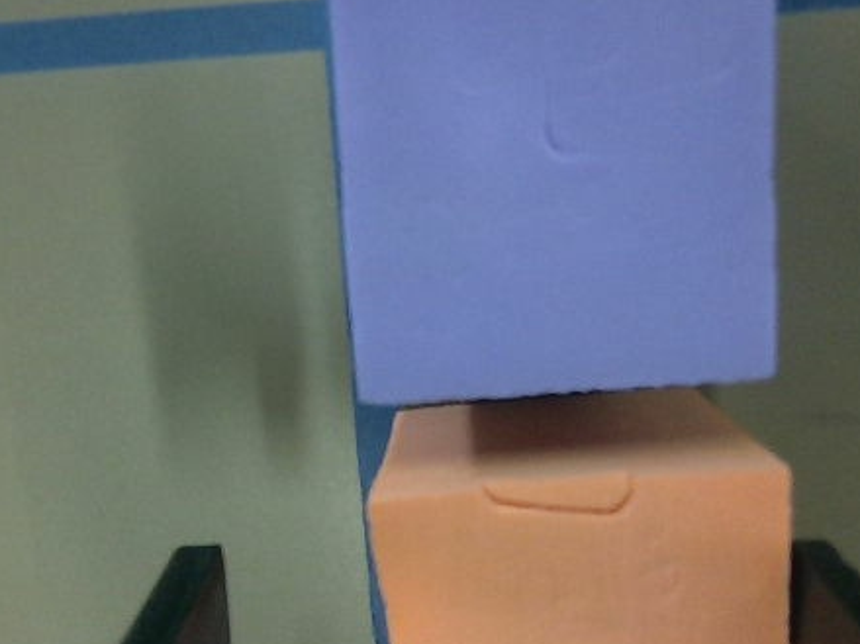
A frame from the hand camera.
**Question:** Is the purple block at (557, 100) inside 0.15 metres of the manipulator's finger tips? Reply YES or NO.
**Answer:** YES

